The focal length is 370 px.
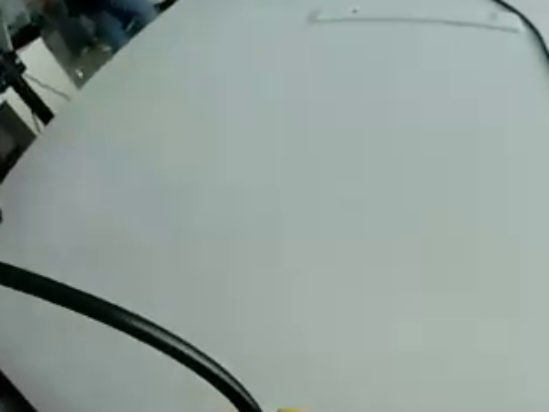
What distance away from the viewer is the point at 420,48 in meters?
0.38

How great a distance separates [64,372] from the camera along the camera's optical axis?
0.818ft

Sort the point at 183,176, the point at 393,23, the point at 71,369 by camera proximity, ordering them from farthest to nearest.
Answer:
the point at 393,23
the point at 183,176
the point at 71,369

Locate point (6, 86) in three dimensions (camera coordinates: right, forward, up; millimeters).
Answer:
(-544, 592, 261)

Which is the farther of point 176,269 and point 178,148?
point 178,148

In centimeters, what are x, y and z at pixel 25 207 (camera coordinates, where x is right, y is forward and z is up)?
(-34.5, 43.4, 0.3)

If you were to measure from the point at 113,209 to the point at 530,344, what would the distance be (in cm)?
37.9

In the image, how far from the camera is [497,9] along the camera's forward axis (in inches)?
15.98

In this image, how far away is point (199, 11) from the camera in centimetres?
71.0

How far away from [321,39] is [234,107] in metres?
0.16

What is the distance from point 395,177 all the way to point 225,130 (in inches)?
7.43

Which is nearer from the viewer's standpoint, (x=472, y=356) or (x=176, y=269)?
(x=472, y=356)

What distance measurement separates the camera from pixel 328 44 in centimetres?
44.0

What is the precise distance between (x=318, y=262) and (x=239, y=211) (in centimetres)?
8.6

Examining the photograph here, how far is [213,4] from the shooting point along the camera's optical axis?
2.339 feet

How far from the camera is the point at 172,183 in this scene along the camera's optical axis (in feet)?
1.16

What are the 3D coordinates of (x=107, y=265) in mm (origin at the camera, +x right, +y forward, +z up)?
(-151, 310, -53)

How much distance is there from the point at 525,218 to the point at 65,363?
37.5 centimetres

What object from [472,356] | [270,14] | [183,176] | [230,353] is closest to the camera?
[472,356]

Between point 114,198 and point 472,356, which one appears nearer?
point 472,356

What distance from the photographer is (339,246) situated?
0.25 metres

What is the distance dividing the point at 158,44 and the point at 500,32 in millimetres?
584

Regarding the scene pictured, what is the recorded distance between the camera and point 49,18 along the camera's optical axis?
3.20m
